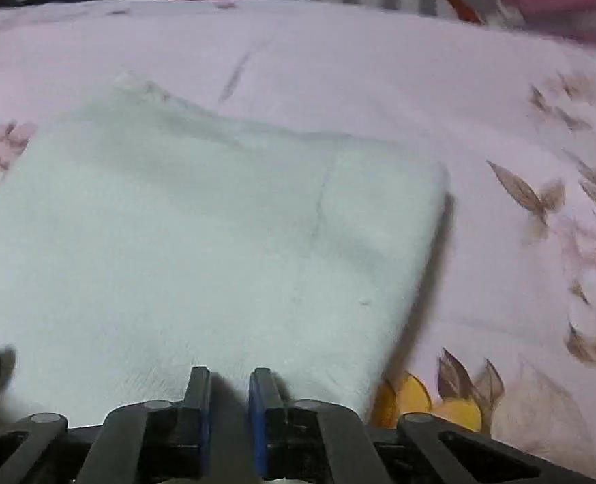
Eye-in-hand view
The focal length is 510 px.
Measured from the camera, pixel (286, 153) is 20.9 cm away.
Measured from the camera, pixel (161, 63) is 34.7 cm away.
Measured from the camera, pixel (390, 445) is 8.7 cm away.
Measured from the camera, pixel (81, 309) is 15.8 cm away.
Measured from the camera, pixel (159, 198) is 18.8 cm away.
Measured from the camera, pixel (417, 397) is 17.8 cm away.
